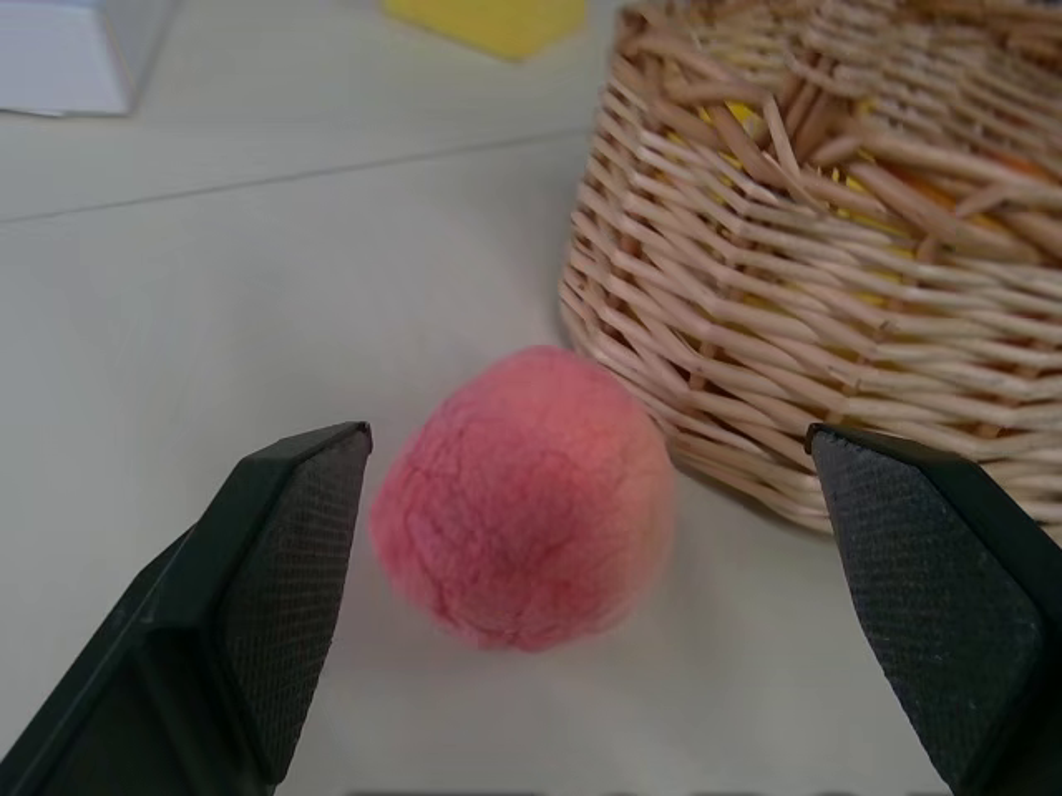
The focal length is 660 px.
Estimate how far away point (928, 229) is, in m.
0.13
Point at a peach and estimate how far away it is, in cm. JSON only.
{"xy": [526, 499], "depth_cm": 12.6}
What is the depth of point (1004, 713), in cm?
6.1
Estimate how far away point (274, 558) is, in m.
0.07
